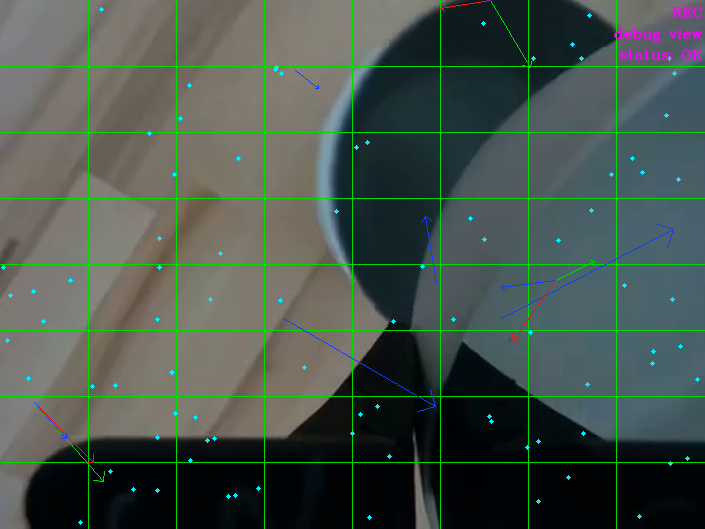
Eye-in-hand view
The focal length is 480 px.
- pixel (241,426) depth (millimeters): 312
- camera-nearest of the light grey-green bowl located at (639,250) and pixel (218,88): light grey-green bowl located at (639,250)
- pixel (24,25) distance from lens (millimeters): 241
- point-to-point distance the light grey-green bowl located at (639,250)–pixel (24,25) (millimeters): 288
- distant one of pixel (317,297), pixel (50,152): pixel (317,297)
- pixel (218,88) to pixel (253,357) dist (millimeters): 160
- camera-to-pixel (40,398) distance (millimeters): 280
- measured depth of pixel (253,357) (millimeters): 304
